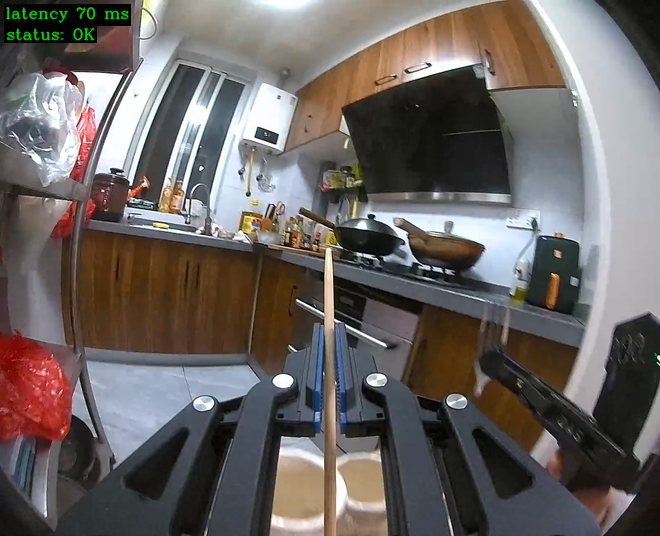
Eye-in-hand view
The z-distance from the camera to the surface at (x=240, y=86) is 5.8 feet.
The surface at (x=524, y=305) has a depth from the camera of 1.9 feet.
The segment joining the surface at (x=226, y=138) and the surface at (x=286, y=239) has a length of 3.5 feet.
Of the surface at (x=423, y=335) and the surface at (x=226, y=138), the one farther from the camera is the surface at (x=226, y=138).
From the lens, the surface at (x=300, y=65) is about 5.5 feet away.
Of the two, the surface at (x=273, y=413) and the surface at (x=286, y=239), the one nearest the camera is the surface at (x=273, y=413).
